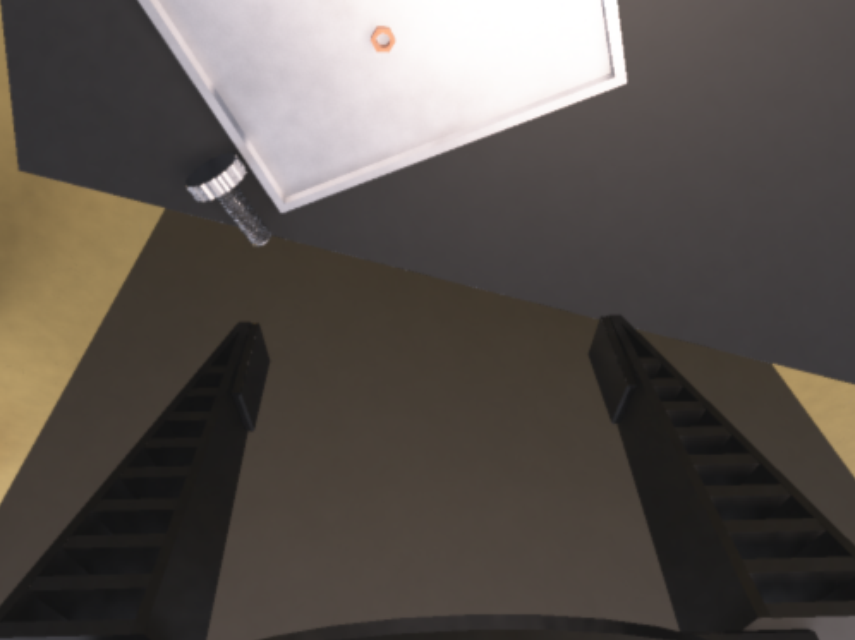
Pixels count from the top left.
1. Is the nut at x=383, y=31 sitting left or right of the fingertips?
left
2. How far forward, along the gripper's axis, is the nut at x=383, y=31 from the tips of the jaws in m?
0.233
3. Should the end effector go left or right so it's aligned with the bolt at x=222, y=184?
left
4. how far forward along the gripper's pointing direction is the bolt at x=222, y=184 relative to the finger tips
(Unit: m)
0.202
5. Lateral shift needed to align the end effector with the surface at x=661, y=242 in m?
right 0.201
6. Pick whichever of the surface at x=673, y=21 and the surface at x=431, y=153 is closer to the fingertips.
surface at x=431, y=153
